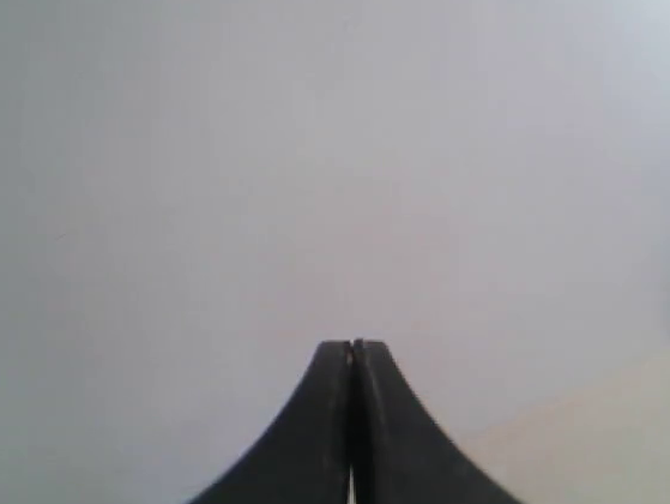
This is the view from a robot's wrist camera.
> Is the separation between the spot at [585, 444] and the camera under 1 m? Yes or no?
Yes.
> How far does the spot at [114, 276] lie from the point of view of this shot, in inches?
21.6 in.
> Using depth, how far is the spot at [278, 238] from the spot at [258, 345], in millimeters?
114 mm.
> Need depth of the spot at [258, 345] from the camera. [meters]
0.624 m.
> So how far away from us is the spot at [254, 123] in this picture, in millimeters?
577 mm.
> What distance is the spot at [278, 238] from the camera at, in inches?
24.1 in.
